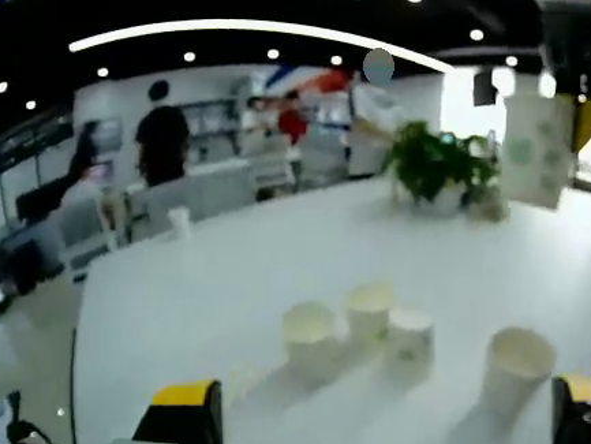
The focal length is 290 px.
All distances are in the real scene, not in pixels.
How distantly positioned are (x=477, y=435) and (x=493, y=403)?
39 millimetres

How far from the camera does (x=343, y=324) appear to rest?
0.415 m

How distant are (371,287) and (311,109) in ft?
15.272

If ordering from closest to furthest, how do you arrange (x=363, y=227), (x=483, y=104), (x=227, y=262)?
(x=227, y=262) → (x=363, y=227) → (x=483, y=104)

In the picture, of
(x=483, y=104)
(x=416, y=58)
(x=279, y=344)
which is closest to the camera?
(x=279, y=344)

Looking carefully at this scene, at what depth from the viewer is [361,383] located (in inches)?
11.83

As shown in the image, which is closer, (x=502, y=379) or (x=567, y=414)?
(x=567, y=414)

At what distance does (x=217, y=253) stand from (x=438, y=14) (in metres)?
4.225

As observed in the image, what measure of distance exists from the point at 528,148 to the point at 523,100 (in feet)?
0.122

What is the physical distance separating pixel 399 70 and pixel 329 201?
18.721 feet

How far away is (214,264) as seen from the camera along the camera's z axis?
2.257 feet

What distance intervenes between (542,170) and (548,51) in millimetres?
110

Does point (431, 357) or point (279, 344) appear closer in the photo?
point (431, 357)

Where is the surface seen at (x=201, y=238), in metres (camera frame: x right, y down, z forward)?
(-0.302, 0.043, 0.891)

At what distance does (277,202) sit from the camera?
1202mm

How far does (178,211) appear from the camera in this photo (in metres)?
0.893

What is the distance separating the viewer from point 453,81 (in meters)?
4.634

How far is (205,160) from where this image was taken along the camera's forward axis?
15.383 feet

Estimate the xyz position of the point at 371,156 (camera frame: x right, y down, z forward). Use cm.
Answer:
(41.9, -37.9, 159.2)

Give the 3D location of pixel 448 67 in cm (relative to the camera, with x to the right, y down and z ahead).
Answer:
(273.1, -319.3, 461.6)

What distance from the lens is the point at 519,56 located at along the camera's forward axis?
3.481 m

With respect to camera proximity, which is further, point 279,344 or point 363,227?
point 363,227

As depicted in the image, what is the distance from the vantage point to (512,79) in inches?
147.43
